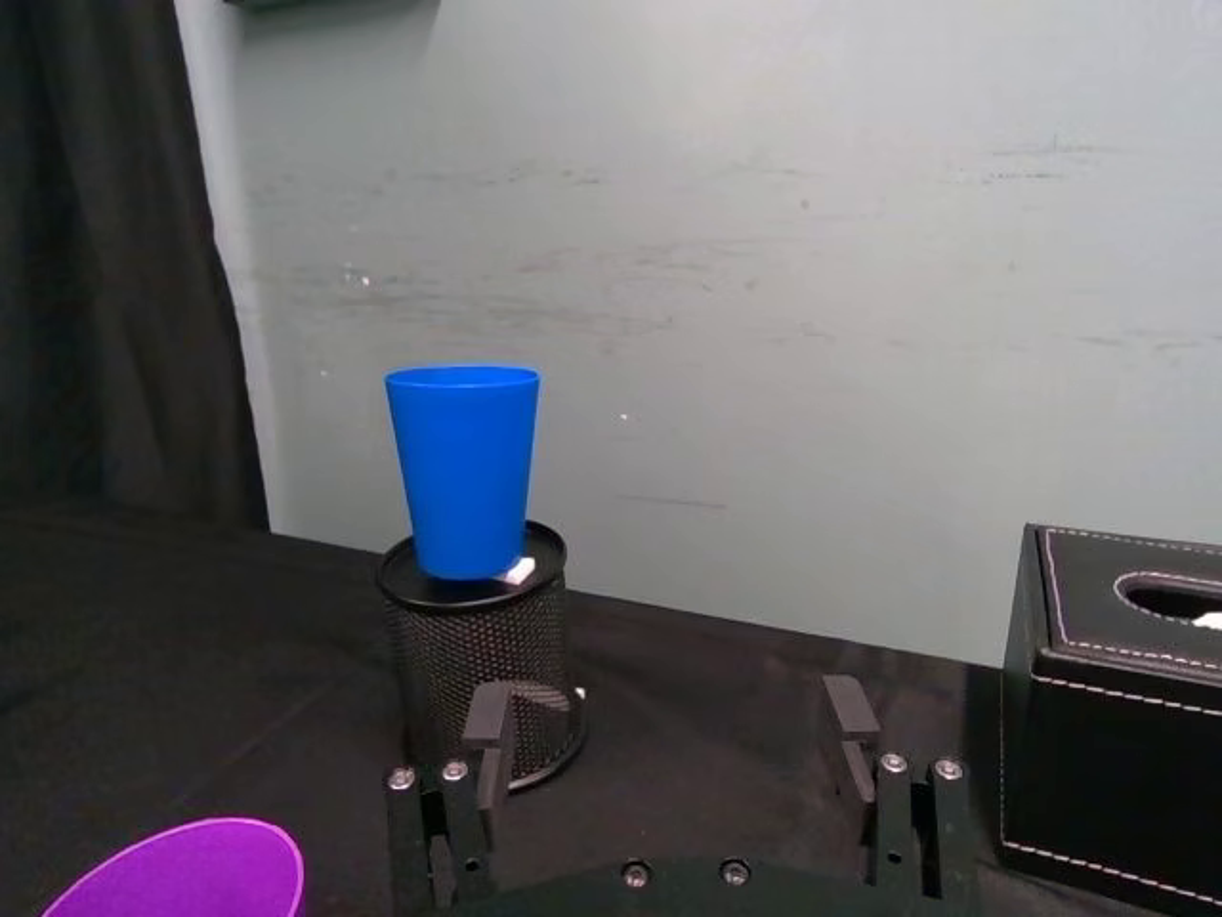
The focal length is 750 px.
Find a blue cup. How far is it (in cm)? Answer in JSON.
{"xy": [464, 419], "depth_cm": 27.1}
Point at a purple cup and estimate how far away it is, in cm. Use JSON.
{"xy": [214, 868], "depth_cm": 21.7}
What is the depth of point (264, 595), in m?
0.522
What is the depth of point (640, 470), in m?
0.805
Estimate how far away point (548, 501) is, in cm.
86.4
